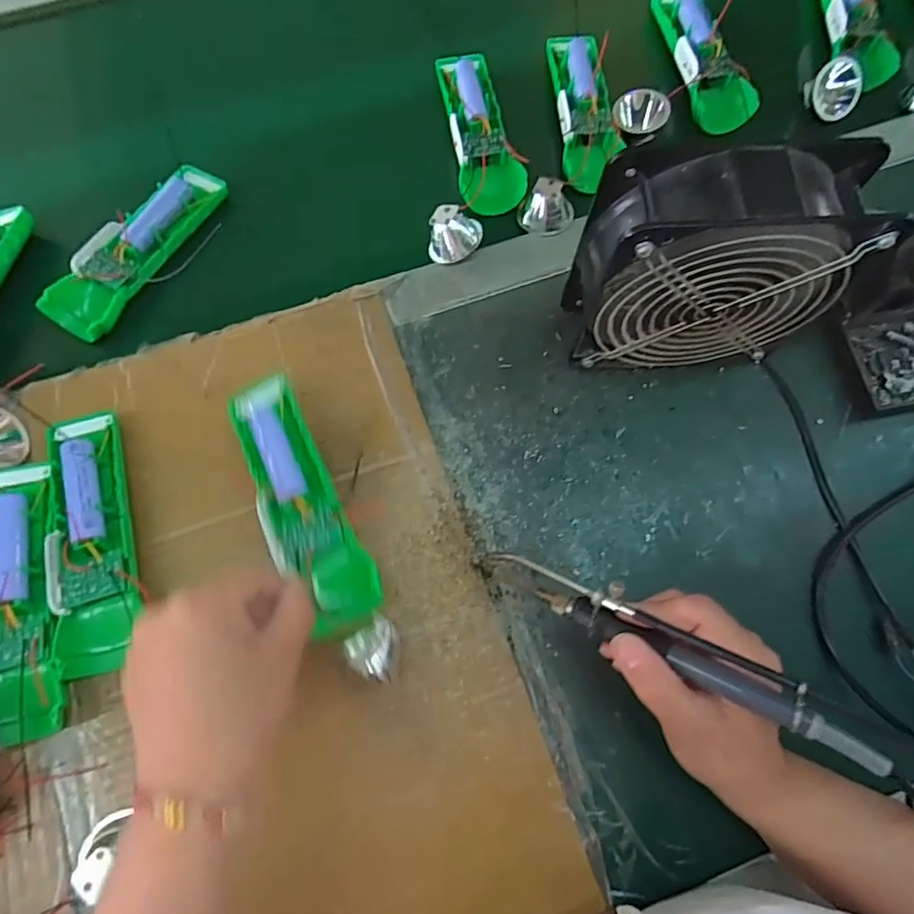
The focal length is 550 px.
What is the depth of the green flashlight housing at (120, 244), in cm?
40.8
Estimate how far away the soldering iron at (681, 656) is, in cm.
27.7
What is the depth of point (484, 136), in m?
0.420
